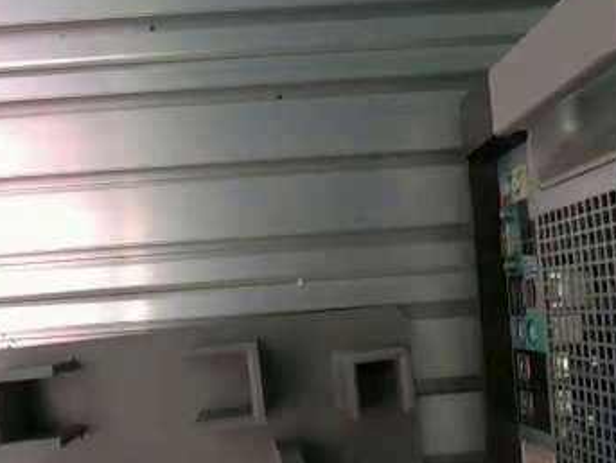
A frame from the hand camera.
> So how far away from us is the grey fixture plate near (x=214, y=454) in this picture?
34.8 cm
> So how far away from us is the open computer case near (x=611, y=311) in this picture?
26.0 cm
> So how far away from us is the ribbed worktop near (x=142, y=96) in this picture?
37.4 cm
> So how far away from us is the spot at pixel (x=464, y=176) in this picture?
38.1 cm
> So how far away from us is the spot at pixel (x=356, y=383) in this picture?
32.1 cm
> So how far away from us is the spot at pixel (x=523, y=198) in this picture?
33.4 cm
